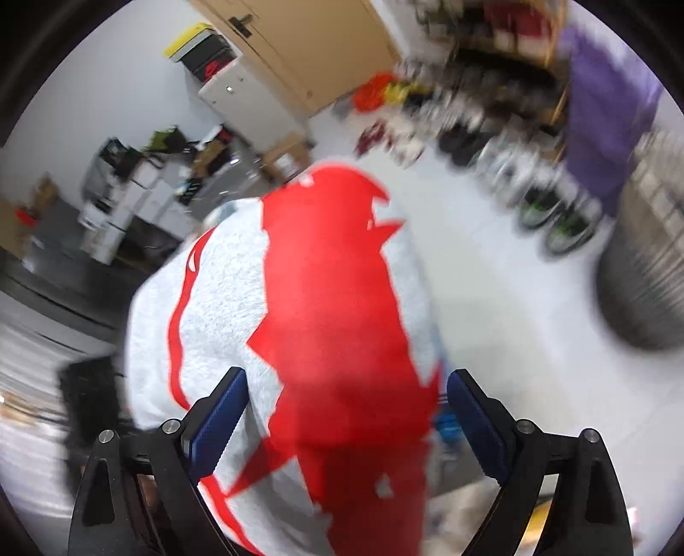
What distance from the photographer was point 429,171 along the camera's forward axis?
85.2 centimetres

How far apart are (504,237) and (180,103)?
6.334ft

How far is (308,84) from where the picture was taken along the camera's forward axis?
131.8 cm

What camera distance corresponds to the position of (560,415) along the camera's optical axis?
40.2 cm

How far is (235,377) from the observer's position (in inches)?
4.47

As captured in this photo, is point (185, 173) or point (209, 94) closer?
point (209, 94)

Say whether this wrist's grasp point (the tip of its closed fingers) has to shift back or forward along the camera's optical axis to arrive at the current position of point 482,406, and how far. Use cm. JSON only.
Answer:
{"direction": "back", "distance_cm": 4.7}

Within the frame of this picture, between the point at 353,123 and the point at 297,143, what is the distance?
0.349m

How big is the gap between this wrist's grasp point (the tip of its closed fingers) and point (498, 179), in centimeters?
77.9

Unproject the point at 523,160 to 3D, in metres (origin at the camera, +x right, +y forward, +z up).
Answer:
(0.527, 0.600, 0.412)

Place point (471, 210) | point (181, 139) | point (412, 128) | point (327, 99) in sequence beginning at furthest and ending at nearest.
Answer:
point (327, 99), point (181, 139), point (412, 128), point (471, 210)

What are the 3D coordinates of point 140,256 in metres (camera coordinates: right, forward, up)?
(-1.752, 1.699, 0.334)

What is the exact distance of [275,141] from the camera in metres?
1.225

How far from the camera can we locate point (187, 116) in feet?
3.927

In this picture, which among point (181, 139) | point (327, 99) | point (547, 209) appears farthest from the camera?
point (327, 99)

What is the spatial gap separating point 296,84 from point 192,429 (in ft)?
6.231

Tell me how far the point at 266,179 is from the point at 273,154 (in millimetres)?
139

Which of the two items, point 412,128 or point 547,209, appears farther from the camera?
point 412,128

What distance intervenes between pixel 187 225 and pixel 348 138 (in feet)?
3.780

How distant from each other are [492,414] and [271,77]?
1.888m

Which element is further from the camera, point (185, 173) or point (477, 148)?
point (185, 173)

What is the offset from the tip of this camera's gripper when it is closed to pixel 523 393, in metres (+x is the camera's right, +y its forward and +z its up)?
(0.383, 0.340, -0.178)

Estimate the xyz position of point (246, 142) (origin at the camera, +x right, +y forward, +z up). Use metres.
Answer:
(-0.562, 1.187, 0.838)

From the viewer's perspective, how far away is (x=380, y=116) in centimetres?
112.9

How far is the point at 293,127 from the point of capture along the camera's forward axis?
118.5cm

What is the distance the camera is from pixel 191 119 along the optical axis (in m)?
1.230

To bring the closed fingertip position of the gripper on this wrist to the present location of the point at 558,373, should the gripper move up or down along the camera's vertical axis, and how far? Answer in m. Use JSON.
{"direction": "down", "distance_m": 0.136}
